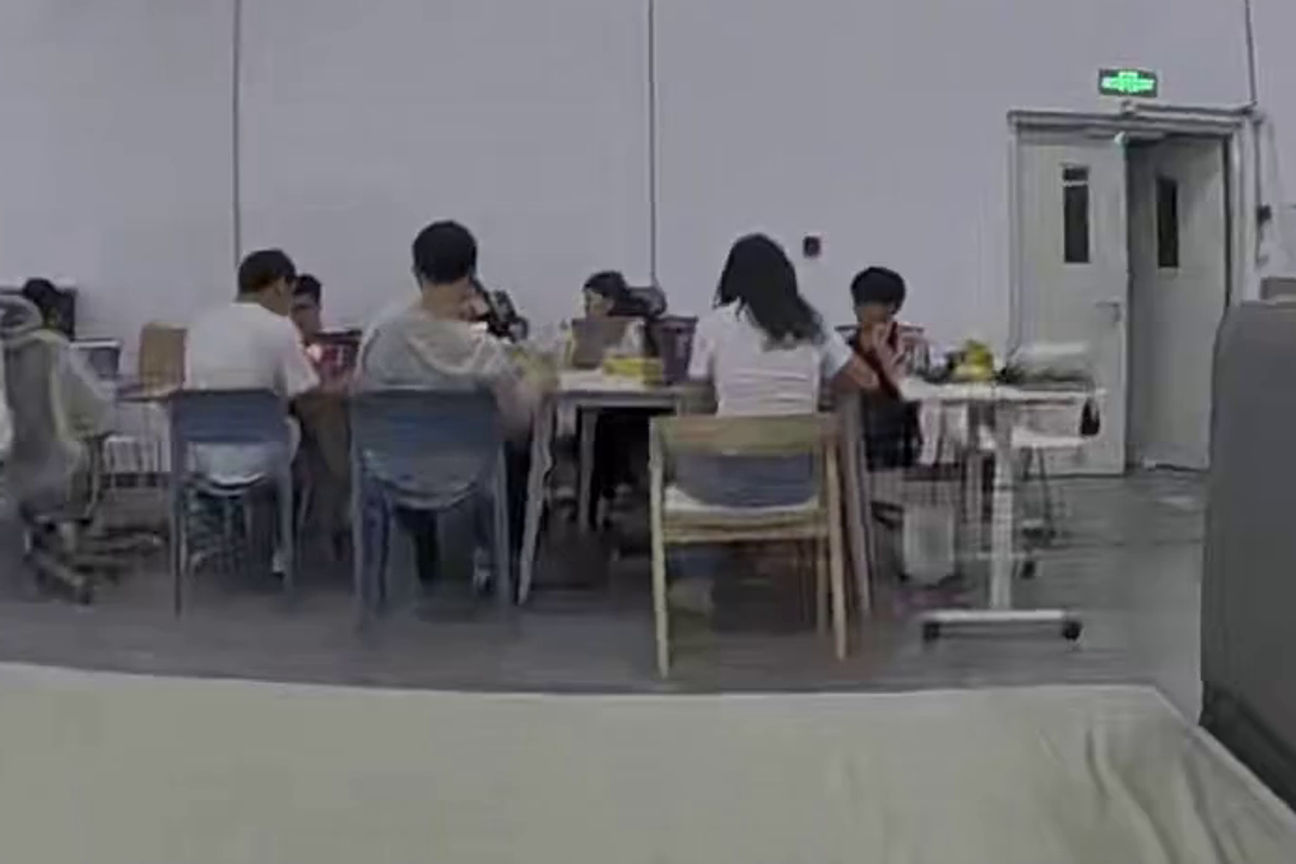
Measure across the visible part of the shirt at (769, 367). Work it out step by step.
Actual size ≈ 40.1 cm
Opposite edges: (692, 351), (831, 381)
Apparent size = √((831 − 692)² + (381 − 351)²) = 142 px
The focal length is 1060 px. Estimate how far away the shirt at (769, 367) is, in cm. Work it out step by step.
Depth = focal length × actual size ÷ apparent size = 1060 × 40.1 ÷ 142 = 299.3 cm
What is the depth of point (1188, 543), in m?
4.43
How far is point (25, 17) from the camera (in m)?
5.79
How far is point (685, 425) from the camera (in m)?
2.92
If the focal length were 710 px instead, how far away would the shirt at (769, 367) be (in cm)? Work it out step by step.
Depth = focal length × actual size ÷ apparent size = 710 × 40.1 ÷ 142 = 200.5 cm
